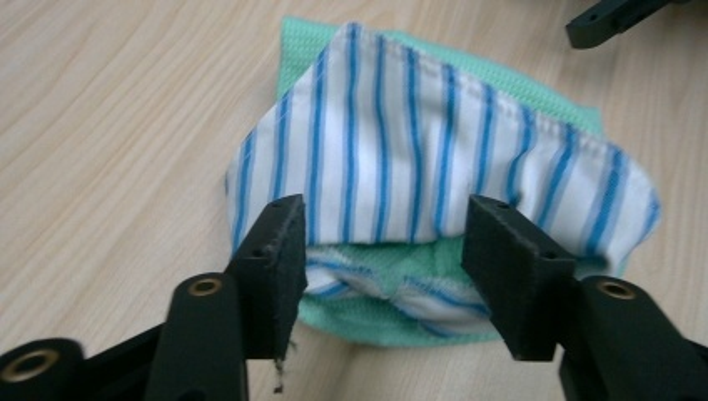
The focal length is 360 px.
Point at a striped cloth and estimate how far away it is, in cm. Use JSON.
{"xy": [389, 137], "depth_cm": 14.4}
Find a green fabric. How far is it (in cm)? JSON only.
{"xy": [363, 319], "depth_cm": 14.4}
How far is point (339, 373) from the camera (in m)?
0.139
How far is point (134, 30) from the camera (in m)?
0.192
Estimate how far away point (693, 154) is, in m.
0.191
